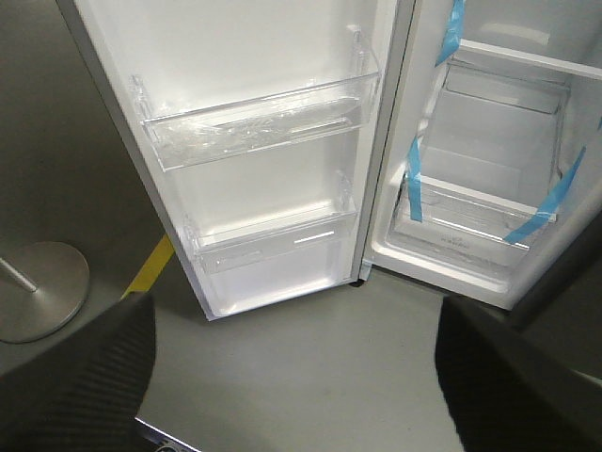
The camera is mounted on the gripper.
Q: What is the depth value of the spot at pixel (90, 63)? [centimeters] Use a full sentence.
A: The spot at pixel (90, 63) appears at a camera distance of 47.5 cm.
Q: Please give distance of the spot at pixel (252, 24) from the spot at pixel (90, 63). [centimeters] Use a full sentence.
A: The Euclidean distance from the spot at pixel (252, 24) to the spot at pixel (90, 63) measures 17.4 cm.
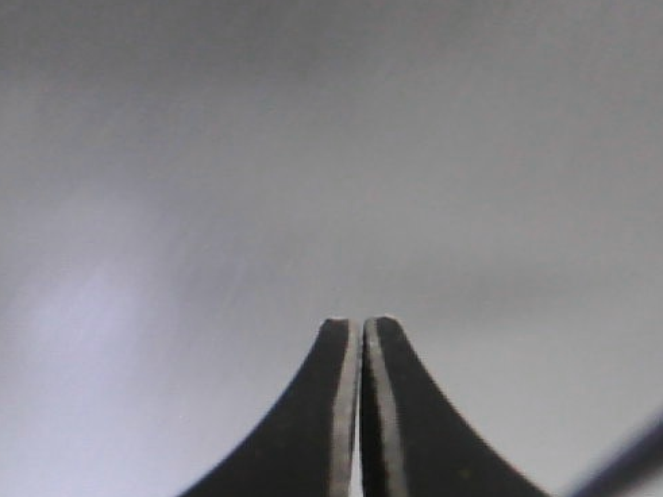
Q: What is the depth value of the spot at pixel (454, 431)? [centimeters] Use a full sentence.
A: The spot at pixel (454, 431) appears at a camera distance of 8.3 cm.
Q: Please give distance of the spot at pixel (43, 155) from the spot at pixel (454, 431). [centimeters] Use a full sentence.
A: The Euclidean distance from the spot at pixel (43, 155) to the spot at pixel (454, 431) measures 10.4 cm.
